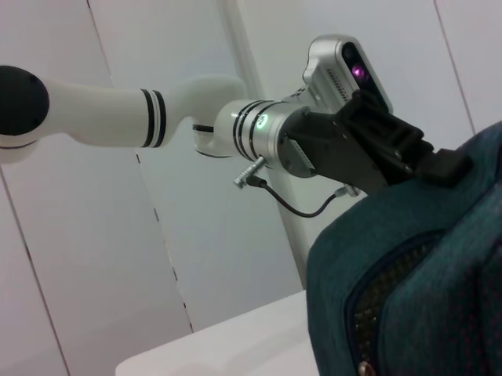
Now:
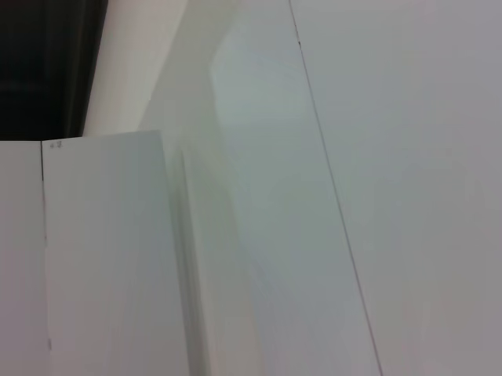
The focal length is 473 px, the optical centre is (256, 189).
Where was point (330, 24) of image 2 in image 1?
out of view
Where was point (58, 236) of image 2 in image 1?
[114, 45]
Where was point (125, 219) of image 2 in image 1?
[173, 19]
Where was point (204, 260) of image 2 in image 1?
[261, 45]
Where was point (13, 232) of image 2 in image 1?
[72, 46]
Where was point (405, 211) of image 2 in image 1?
out of view
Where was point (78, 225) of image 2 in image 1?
[130, 31]
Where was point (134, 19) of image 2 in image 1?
out of view
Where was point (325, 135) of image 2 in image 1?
out of view
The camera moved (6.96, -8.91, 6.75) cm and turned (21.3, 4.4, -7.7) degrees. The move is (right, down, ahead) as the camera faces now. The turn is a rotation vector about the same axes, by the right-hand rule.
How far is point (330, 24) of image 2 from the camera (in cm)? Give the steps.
Same point in image 1: out of view, so can't triangulate
Estimated depth ≈ 70.0 cm
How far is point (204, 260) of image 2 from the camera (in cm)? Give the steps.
Same point in image 1: (261, 45)
Lens distortion: small
Without the rotation = (261, 45) rotated by (-21.3, -4.4, 7.7) degrees = (232, 224)
Shift in y = 224 - 260 = -36 px
Pixels from centre = 224 - 189 = 35 px
Depth = (focal length × move down - pixels from centre × move ahead) / shift = (473 × (-8.91) - 35 × 6.75) / (-36) = (-4214.43 - 236.25) / (-36) = -4450.68 / (-36) = 123.6 cm
